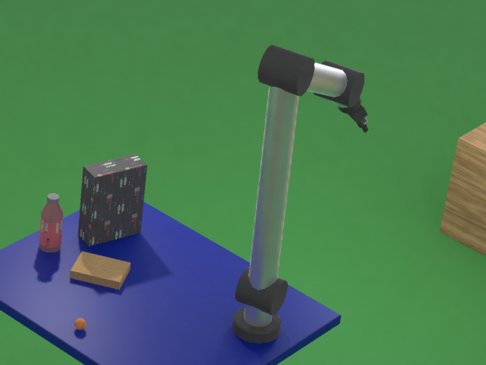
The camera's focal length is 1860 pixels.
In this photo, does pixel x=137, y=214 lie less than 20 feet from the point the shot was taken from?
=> Yes.
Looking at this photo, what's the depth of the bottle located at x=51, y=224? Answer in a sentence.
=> I'd say 15.4 feet.
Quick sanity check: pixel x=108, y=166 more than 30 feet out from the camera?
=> No.
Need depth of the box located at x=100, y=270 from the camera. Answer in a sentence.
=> I'd estimate 15.2 feet.
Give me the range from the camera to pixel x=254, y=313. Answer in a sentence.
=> That's 14.7 feet.
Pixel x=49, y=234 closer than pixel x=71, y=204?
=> Yes.
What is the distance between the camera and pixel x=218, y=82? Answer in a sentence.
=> It's roughly 22.9 feet from the lens.
